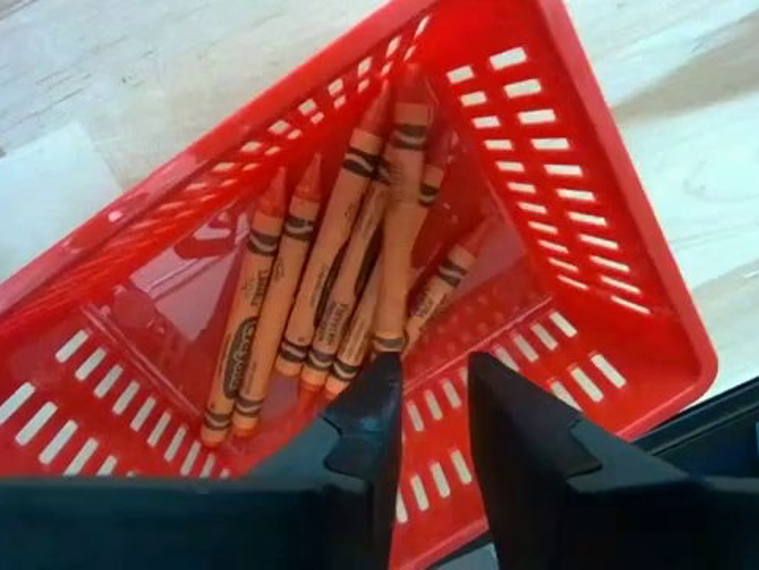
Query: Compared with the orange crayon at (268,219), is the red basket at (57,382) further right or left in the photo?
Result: Left
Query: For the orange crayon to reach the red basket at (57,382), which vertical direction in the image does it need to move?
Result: Down
